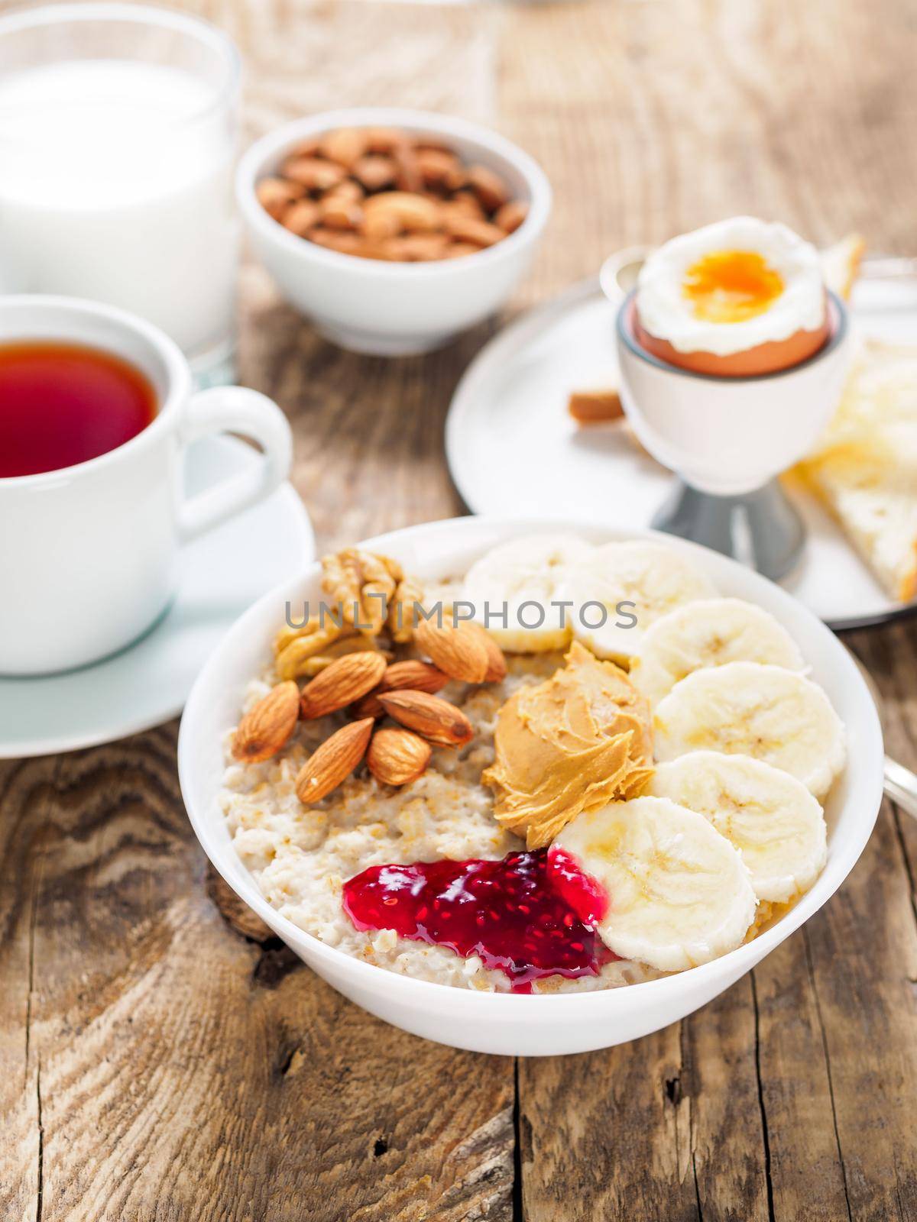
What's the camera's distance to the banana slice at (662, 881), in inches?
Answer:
14.4 in
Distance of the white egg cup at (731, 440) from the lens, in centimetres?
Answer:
44.8 cm
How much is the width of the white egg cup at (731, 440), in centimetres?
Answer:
4.5 cm
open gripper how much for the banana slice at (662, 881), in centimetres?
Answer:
4.0 cm
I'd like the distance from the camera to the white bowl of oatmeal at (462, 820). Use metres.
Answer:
0.388 m
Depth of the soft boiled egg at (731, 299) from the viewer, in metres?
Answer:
0.441 m
